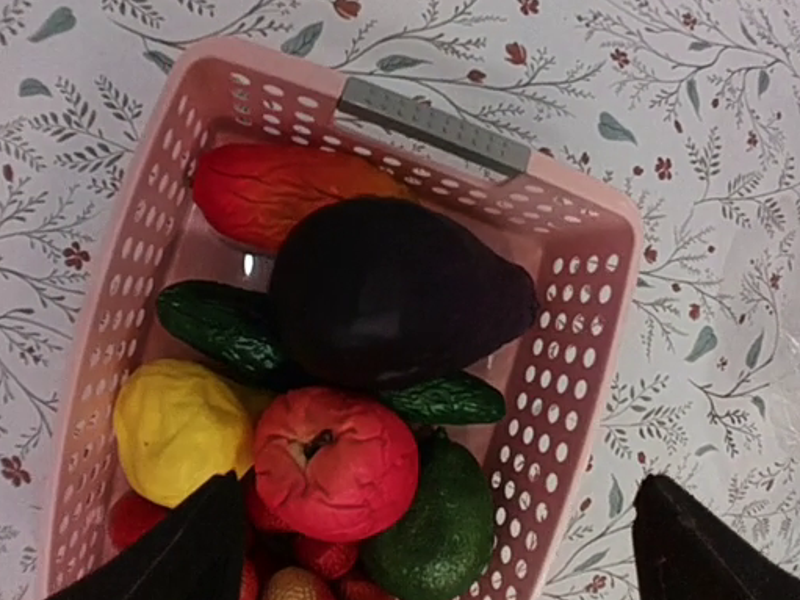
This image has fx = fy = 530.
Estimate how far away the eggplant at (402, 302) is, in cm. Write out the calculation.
True size ≈ 6.9 cm
Edge pixels: (372, 197), (425, 379)
Size in the image = √((425 − 372)² + (379 − 197)²) = 190 px
Distance from the camera = focal length × true size / size in the image = 530 × 6.9 / 190 = 19.2 cm
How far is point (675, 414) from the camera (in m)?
0.32
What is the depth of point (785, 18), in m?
0.41
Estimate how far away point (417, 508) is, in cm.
21.5
